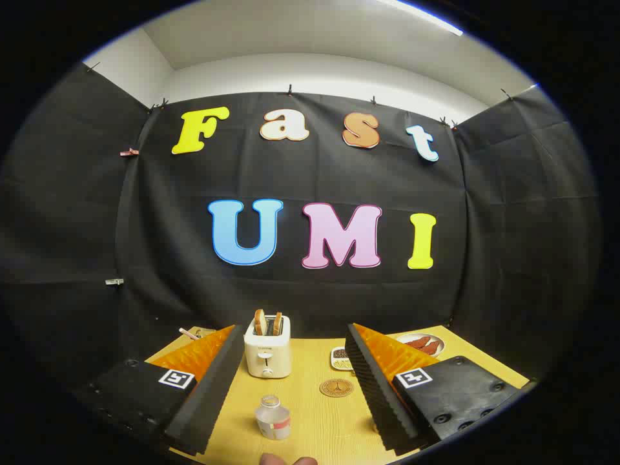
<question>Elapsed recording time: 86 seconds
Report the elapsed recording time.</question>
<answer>86 seconds</answer>
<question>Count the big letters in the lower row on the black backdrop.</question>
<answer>Three</answer>
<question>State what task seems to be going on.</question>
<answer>Handling items on a breakfast table</answer>
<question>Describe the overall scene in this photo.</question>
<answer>A two-jawed gripper with orange and black fingers reaches over a light wooden table holding a white toaster with bread, a small bottle, a round coaster and dishes. Behind the table hangs a black cloth backdrop decorated with large colorful letters.</answer>
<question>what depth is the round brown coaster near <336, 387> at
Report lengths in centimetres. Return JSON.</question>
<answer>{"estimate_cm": 39.7}</answer>
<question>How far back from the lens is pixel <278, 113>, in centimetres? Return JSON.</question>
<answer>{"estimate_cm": 88.4}</answer>
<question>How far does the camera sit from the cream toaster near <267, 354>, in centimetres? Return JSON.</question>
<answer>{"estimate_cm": 43.6}</answer>
